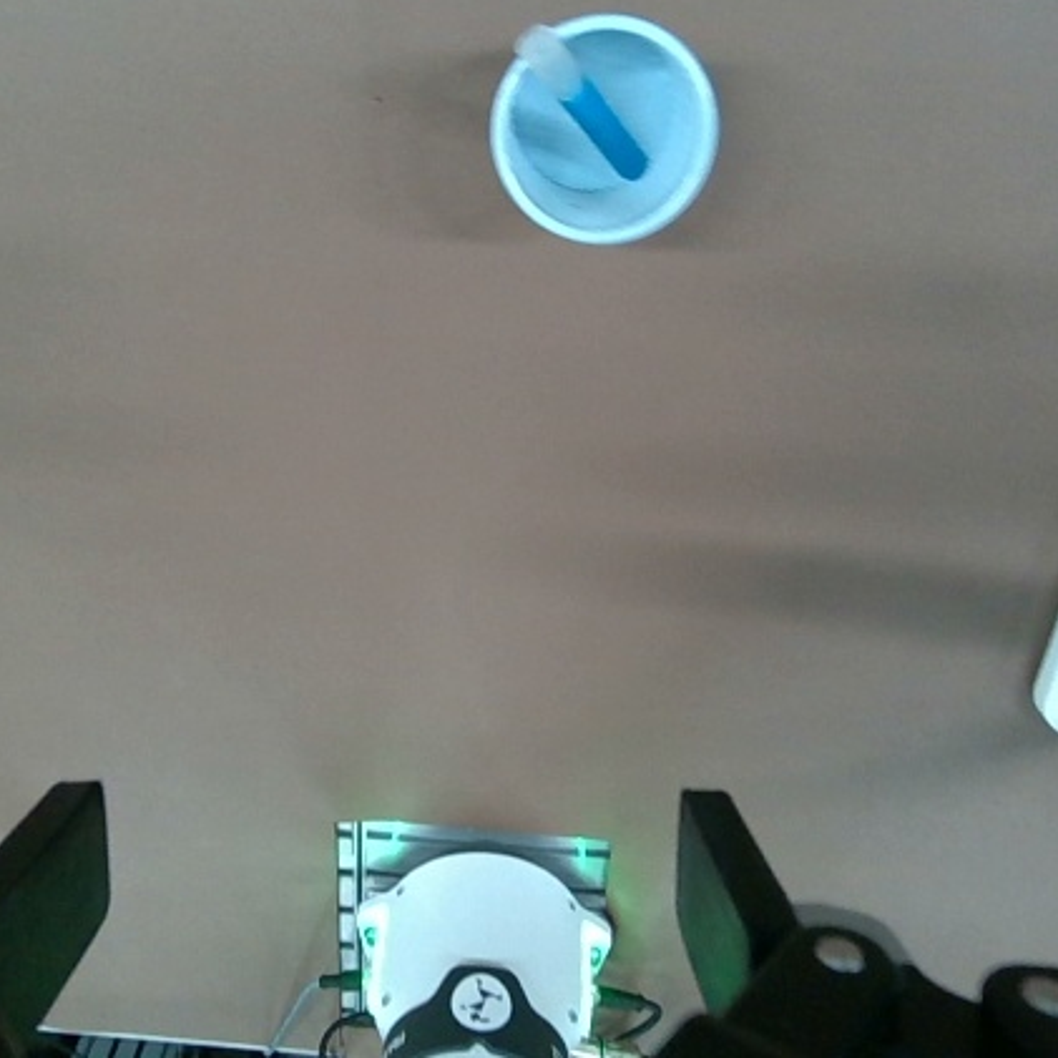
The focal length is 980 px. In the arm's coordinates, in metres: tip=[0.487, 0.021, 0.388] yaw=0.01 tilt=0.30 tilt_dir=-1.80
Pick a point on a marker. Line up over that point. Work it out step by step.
Marker: at (599, 116)
Where the gripper would land: (490, 282)
Gap right in the picture ≈ 0.050 m
Gap up in the picture ≈ 0.089 m
Picture right, in the arm's axes = (cos(yaw), sin(yaw)) = (cos(0.01), sin(0.01)) = (1.000, 0.010)
Picture up, in the arm's axes = (-sin(yaw), cos(yaw)) = (-0.010, 1.000)
Move = gap right × picture right + gap up × picture up = 0.050 × (1.000, 0.010) + 0.089 × (-0.010, 1.000) = (0.049, 0.089) m
Goal = tip + move = (0.487, 0.021) + (0.049, 0.089) = (0.536, 0.110) m
Distance to move = √(0.049² + 0.089²) = 0.102 m
Already lined up (within 0.02 m)? 0.102 ≥ 0.02, so no
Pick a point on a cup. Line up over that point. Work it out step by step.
Cup: at (684, 139)
Where the gripper would land: (490, 282)
Gap right in the picture ≈ 0.088 m
Gap up in the picture ≈ 0.079 m
Picture right, in the arm's axes = (cos(yaw), sin(yaw)) = (cos(0.01), sin(0.01)) = (1.000, 0.010)
Picture up, in the arm's axes = (-sin(yaw), cos(yaw)) = (-0.010, 1.000)
Move = gap right × picture right + gap up × picture up = 0.088 × (1.000, 0.010) + 0.079 × (-0.010, 1.000) = (0.087, 0.080) m
Goal = tip + move = (0.487, 0.021) + (0.087, 0.080) = (0.574, 0.101) m
Distance to move = √(0.087² + 0.080²) = 0.118 m
Already lined up (within 0.02 m)? 0.118 ≥ 0.02, so no
